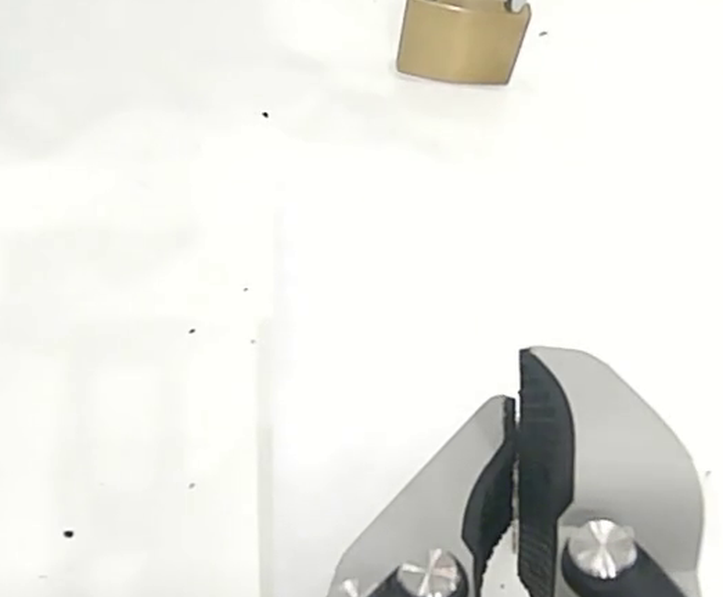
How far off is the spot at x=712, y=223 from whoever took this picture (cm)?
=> Roughly 25.1 cm.
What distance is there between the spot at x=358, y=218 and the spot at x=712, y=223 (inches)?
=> Roughly 5.6 in.
